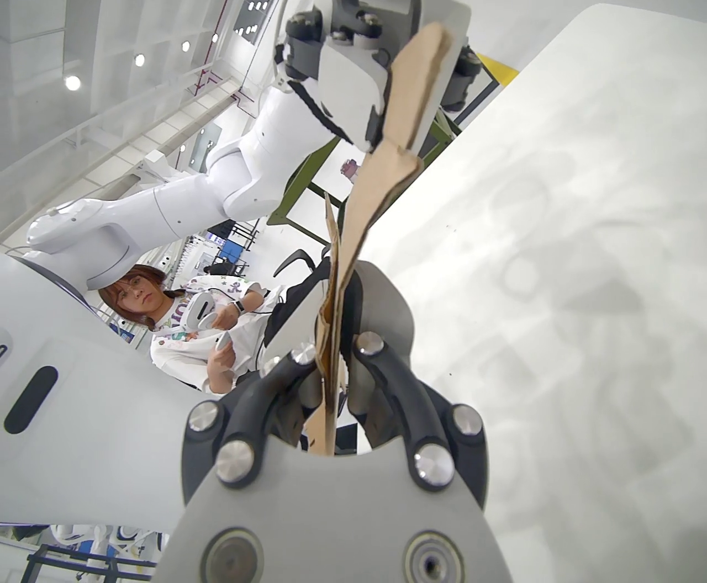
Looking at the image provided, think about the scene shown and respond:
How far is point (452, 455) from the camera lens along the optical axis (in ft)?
0.200

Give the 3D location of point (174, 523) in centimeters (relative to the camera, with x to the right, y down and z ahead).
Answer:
(-25.7, 36.9, 35.1)

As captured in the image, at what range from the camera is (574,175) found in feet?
0.902

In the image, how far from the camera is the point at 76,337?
28.8cm

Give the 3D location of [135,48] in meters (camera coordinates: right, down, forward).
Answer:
(-3.479, -3.706, 3.885)

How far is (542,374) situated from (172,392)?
0.489 m

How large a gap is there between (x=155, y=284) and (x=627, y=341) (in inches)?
46.28

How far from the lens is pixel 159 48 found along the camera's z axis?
4359mm

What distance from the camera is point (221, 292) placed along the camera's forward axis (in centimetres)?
101.0

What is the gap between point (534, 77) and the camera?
1.245 ft

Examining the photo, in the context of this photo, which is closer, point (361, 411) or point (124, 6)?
point (361, 411)

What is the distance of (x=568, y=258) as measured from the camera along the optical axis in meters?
0.250

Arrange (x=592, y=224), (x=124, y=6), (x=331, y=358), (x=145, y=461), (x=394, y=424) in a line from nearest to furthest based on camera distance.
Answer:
(x=394, y=424), (x=331, y=358), (x=592, y=224), (x=145, y=461), (x=124, y=6)

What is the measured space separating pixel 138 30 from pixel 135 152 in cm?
196.3

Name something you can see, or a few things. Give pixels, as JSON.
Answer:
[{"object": "cardboard", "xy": [353, 243]}]

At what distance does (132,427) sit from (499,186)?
58.9 cm

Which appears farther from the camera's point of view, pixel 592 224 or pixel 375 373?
pixel 592 224

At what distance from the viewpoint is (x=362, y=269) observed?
0.357 ft
